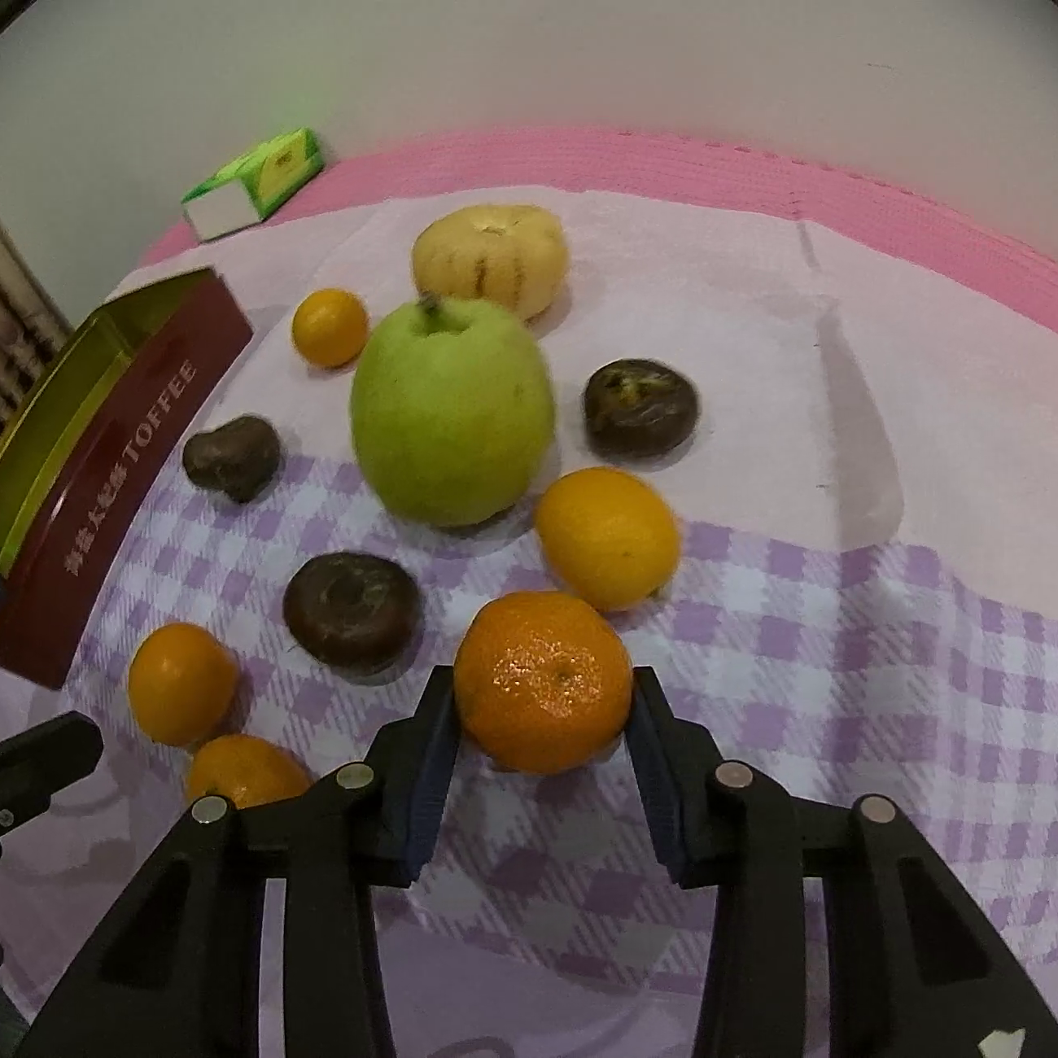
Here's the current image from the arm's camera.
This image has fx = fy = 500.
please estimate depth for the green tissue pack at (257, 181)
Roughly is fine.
Roughly 31 cm

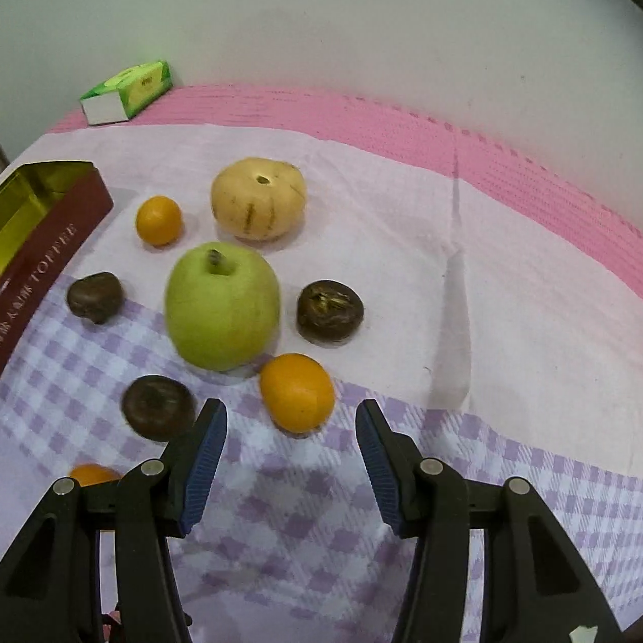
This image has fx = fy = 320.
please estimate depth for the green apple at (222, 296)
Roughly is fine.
Roughly 13 cm

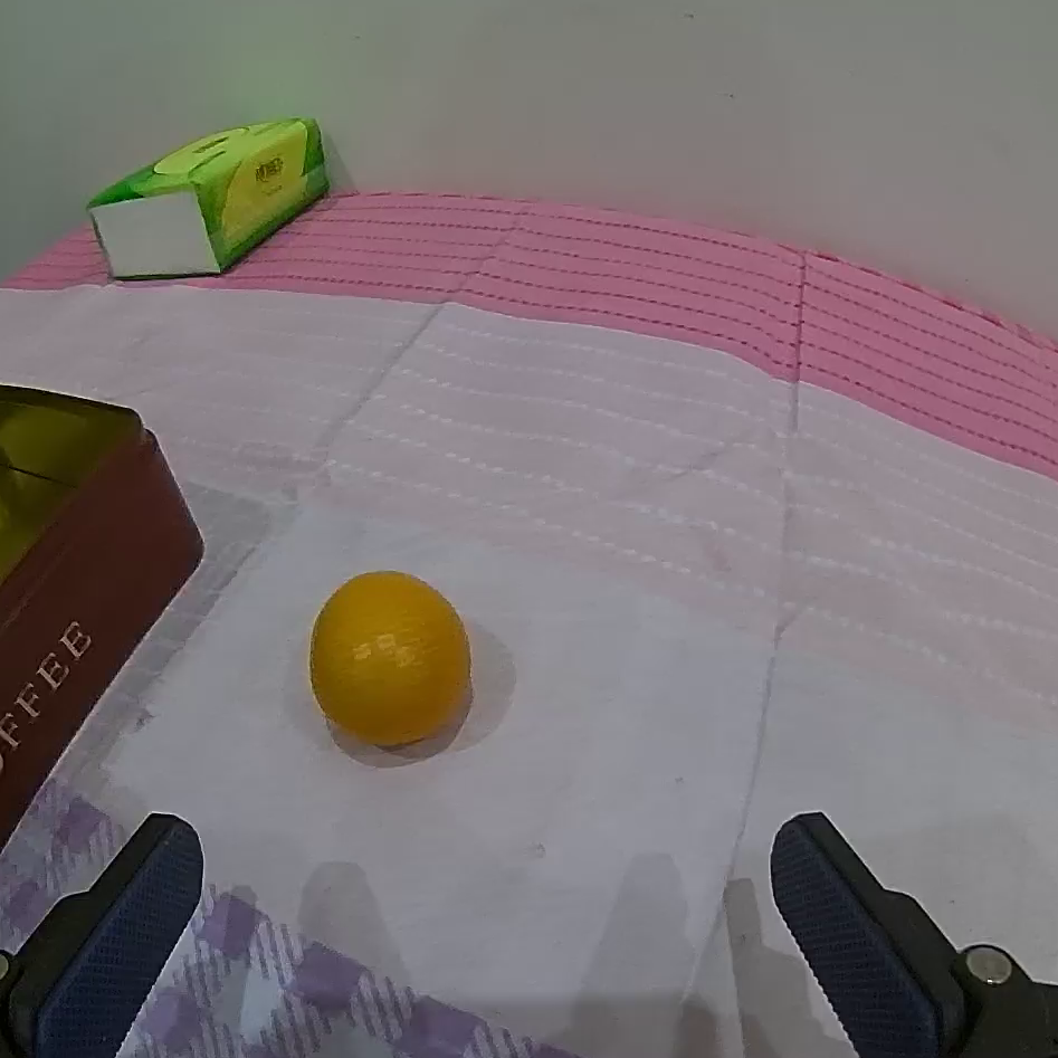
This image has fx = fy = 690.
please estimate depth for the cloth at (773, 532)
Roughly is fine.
Roughly 19 cm

